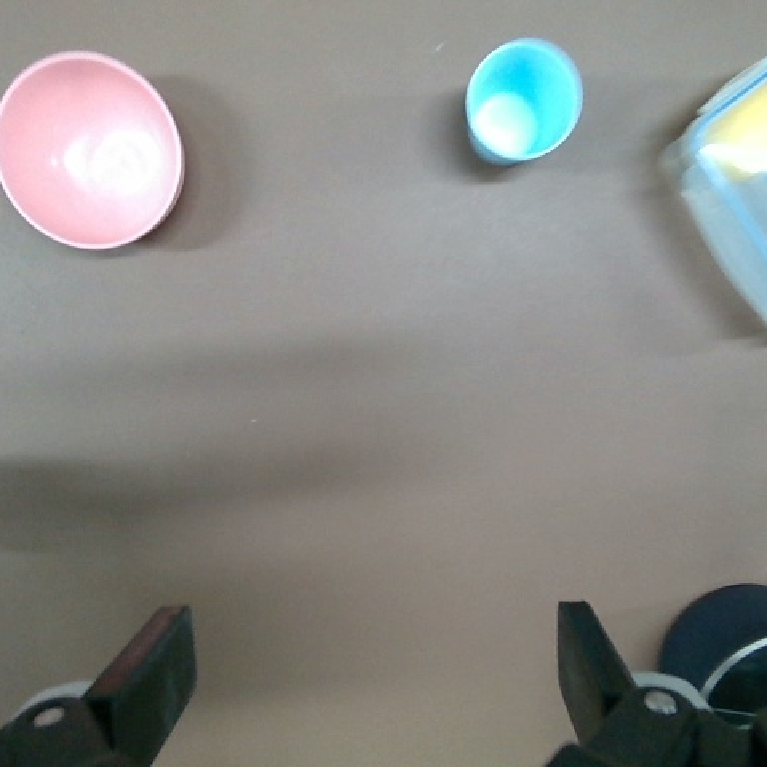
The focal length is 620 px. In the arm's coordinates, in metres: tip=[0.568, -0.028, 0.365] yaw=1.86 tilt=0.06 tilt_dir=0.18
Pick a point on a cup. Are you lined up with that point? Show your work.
Cup: pixel (523, 95)
Spot straight below the gripper: (404, 381)
Offset right in the image ≈ 0.097 m
Offset up in the image ≈ 0.228 m
Image right, in the arm's axes = (cos(yaw), sin(yaw)) = (cos(1.86), sin(1.86)) = (-0.285, 0.958)
Image up, in the arm's axes = (-sin(yaw), cos(yaw)) = (-0.958, -0.285)
Move = offset right · image right + offset up · image up = 0.097 · (-0.285, 0.958) + 0.228 · (-0.958, -0.285) = (-0.246, 0.028) m
Goal = tip + move = (0.568, -0.028) + (-0.246, 0.028) = (0.322, 0.000) m
Distance to move = √((-0.246)² + 0.028²) = 0.248 m
Lined up (within 0.02 m)? 0.248 ≥ 0.02, so no
